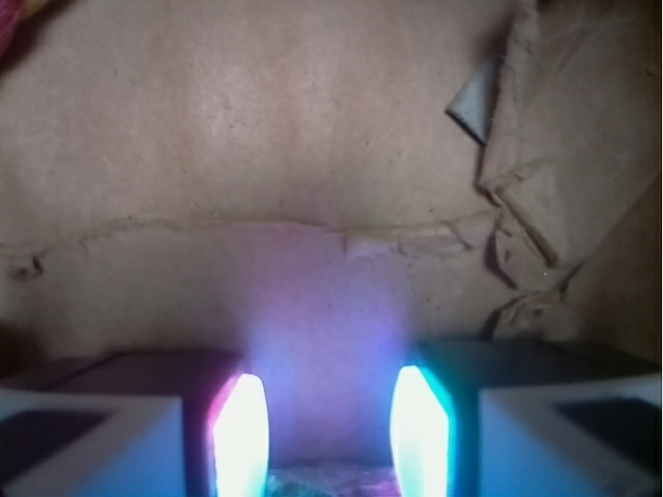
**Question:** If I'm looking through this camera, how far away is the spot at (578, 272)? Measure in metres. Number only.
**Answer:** 0.060

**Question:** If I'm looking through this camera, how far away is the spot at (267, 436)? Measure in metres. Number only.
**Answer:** 0.063

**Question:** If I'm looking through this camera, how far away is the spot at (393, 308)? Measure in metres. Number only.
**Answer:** 0.060

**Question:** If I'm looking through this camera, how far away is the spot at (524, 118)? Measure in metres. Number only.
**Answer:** 0.054

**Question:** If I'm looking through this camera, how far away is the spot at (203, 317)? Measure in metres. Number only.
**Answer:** 0.058

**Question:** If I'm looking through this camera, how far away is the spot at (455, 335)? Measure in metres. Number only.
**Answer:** 0.062

